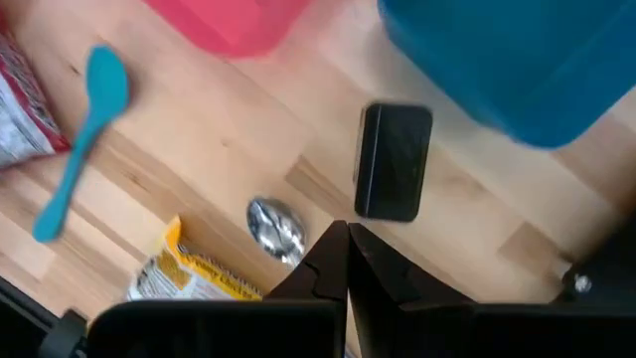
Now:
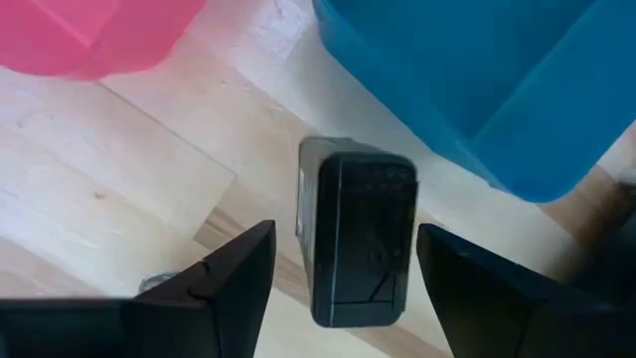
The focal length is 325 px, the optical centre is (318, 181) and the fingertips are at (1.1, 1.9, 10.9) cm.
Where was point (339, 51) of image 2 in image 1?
[398, 39]
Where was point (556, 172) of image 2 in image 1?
[564, 125]
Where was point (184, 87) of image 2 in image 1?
[285, 67]
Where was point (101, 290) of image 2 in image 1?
[222, 210]
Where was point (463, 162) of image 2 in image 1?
[492, 124]
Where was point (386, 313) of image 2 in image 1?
[404, 211]
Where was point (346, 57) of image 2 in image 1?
[401, 43]
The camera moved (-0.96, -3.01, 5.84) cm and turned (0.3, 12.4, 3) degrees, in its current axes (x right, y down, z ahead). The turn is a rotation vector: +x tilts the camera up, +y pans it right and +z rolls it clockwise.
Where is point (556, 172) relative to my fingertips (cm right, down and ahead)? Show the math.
In image 1: (564, 125)
Lens distortion: small
Corrected for the turn = (564, 125) rotated by (-0.3, -12.4, -3) degrees = (465, 124)
Shift in x = 465 - 556 = -91 px
Pixels from centre = 465 - 318 = 147 px
Depth = (focal length · move right - pixels from centre · move ahead) / shift = (325 · (-0.96) - 147 · 5.84) / (-91) = (-312 - 858.48) / (-91) = -1170.48 / (-91) = 12.9 cm
Right of the camera ≈ 9.6 cm
Down from the camera ≈ -0.4 cm
Offset = (right, down, depth) - fingertips = (9.6, -0.4, 12.9) - (1.1, 1.9, 10.9) = (8.5, -2.3, 2.0) cm
Would closing now pinch that exact spot? no
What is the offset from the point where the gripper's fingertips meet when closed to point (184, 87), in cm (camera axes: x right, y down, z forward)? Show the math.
In image 1: (285, 67)
Lens distortion: small, but the point shifts too little to triangulate reliably
Depth by eye ≈ 16.1 cm
Right of the camera = (x - centre x) · depth / focal length = (184 - 318) · 16.1 / 325 = -6.6 cm
Down from the camera = (y - centre y) · depth / focal length = (87 - 181) · 16.1 / 325 = -4.7 cm
Offset = (right, down, depth) - fingertips = (-6.6, -4.7, 16.1) - (1.1, 1.9, 10.9) = (-7.7, -6.6, 5.2) cm
Would closing now pinch that exact spot? no
